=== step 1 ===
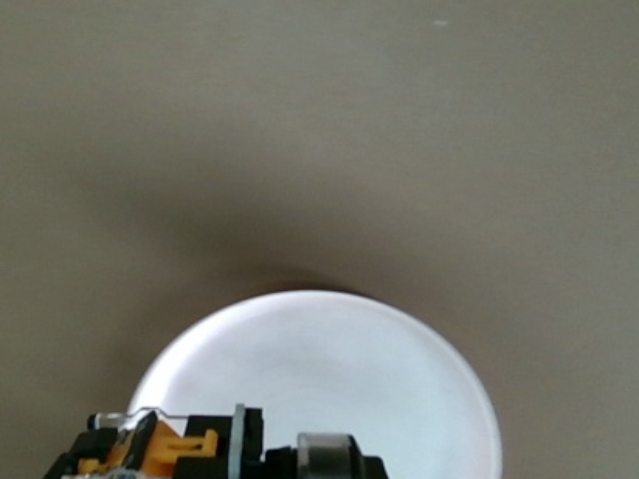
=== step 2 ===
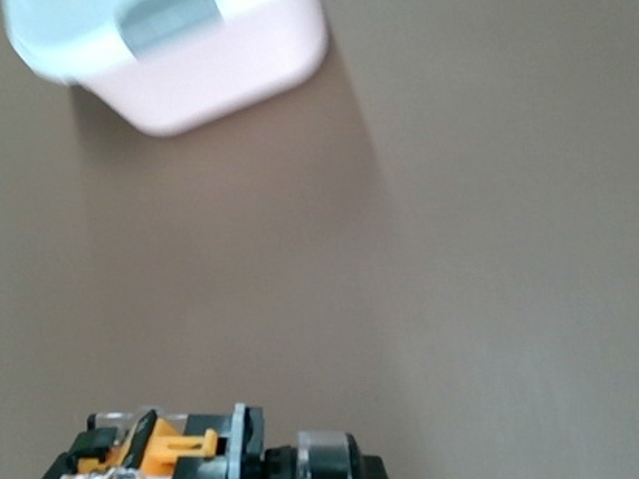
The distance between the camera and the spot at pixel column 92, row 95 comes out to 22.6 in.
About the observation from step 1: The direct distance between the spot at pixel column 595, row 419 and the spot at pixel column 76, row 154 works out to 11.5 in.
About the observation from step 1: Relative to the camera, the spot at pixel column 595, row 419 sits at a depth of 12.4 in.
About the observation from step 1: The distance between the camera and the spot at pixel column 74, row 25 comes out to 10.7 in.
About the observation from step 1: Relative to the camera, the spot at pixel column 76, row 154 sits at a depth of 11.0 in.
